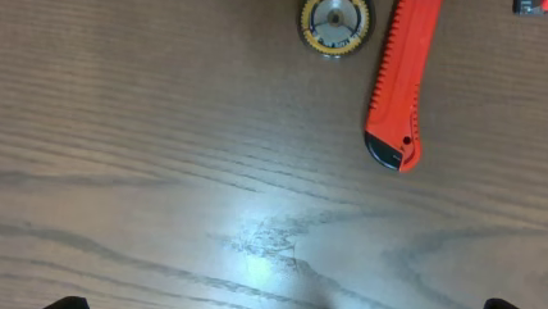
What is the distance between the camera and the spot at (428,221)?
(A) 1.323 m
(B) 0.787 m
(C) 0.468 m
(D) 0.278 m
D
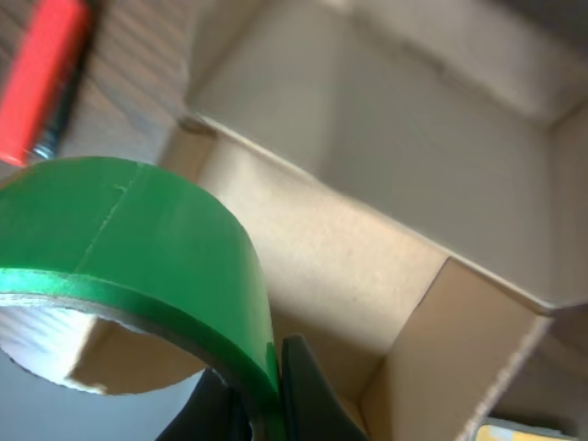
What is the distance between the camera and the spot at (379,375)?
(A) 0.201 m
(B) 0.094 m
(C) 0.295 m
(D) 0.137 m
C
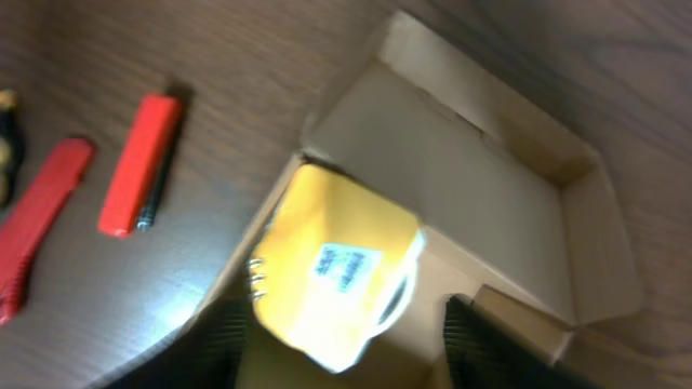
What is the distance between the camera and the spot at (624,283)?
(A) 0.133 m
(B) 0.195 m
B
